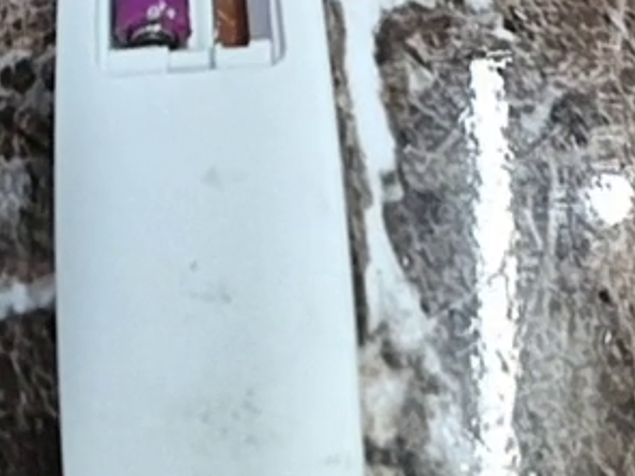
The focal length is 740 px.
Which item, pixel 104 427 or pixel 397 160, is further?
pixel 397 160

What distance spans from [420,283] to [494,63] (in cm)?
3.8

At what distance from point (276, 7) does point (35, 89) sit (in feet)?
0.138

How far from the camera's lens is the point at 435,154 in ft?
0.369

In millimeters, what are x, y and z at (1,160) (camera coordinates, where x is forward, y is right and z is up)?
(105, -48, 12)

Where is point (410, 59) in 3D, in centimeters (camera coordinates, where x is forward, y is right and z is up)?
(11.5, 1.5, 2.8)

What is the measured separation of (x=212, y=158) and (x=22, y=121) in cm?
3.9

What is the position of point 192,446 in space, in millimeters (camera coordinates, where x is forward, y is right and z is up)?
(80, -14, -24)

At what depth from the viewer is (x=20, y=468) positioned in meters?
0.097

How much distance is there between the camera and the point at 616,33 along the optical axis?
0.120m

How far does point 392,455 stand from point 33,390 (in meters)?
0.053

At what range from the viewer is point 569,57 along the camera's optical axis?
0.118 metres

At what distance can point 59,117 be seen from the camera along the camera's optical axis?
0.086 m

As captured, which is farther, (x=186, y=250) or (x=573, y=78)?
(x=573, y=78)

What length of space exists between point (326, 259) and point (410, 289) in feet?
0.086

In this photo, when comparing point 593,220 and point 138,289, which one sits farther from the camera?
point 593,220

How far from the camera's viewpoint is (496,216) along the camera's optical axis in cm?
11.2

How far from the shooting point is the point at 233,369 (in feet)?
0.270

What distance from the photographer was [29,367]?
0.328 feet

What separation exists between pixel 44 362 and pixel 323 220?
1.84 inches

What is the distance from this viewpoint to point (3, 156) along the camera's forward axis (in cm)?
10.5
